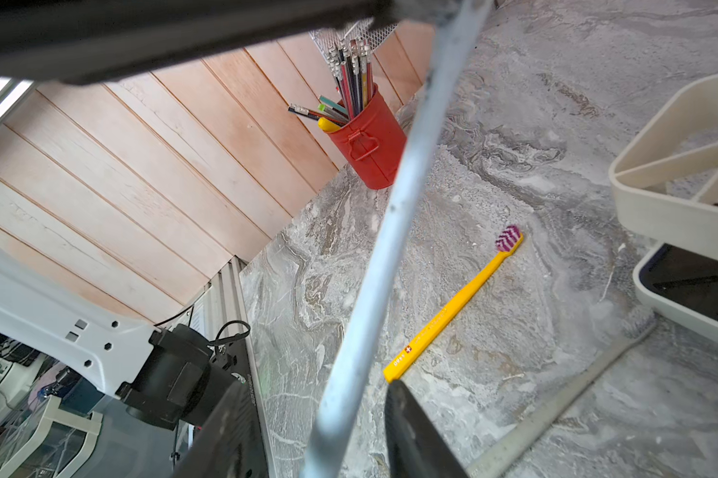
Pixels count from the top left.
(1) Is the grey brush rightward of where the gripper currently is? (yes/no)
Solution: Yes
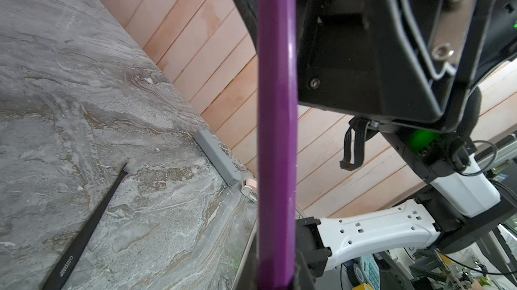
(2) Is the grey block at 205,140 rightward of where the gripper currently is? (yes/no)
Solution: No
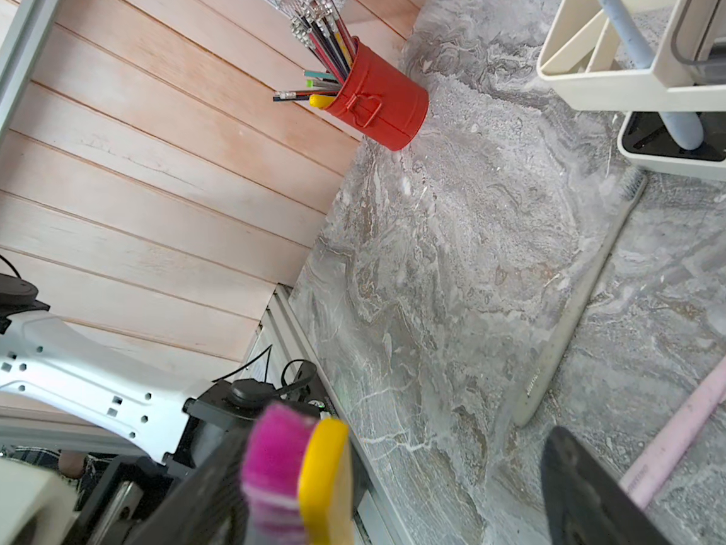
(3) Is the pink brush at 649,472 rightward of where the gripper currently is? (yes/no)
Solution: Yes
